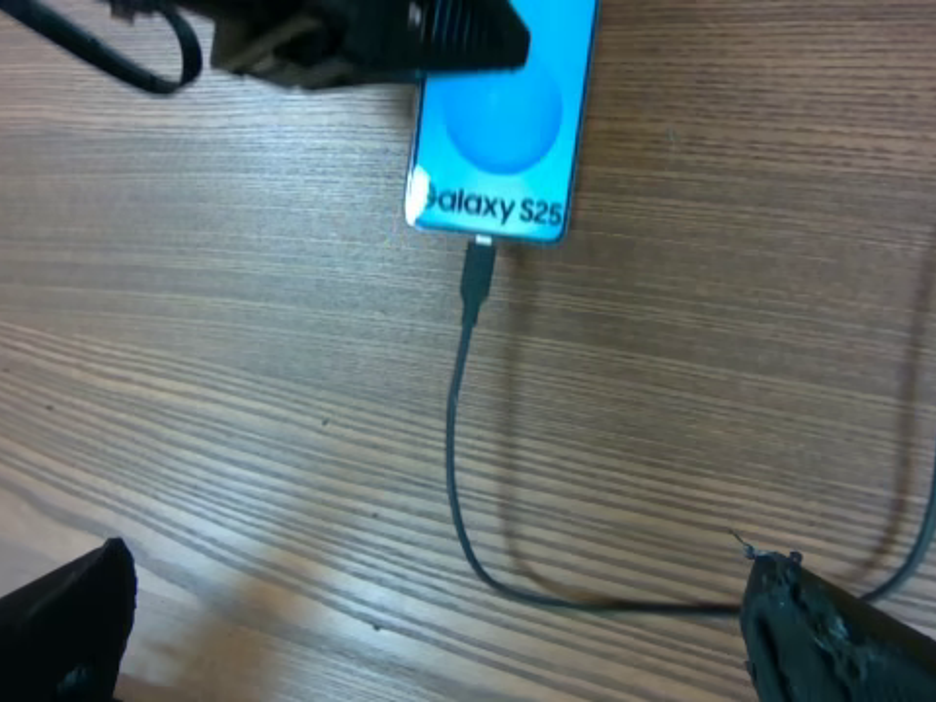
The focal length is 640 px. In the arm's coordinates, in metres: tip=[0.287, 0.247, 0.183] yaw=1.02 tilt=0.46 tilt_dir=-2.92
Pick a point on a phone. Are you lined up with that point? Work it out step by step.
Phone: pixel (500, 119)
Going straight down, the gripper lands at: (589, 386)
Error right in the picture ≈ -0.037 m
Error up in the picture ≈ 0.112 m
Picture right, in the arm's axes = (cos(yaw), sin(yaw)) = (cos(1.02), sin(1.02)) = (0.523, 0.852)
Picture up, in the arm's axes = (-sin(yaw), cos(yaw)) = (-0.852, 0.523)
Move = error right * picture right + error up * picture up = -0.037 * (0.523, 0.852) + 0.112 * (-0.852, 0.523) = (-0.115, 0.027) m
New position = tip + move = (0.287, 0.247) + (-0.115, 0.027) = (0.172, 0.274) m
Length of the move = sqrt((-0.115)^2 + 0.027^2) = 0.118 m
Lined up (within 0.02 m)? 0.118 >= 0.02, so no
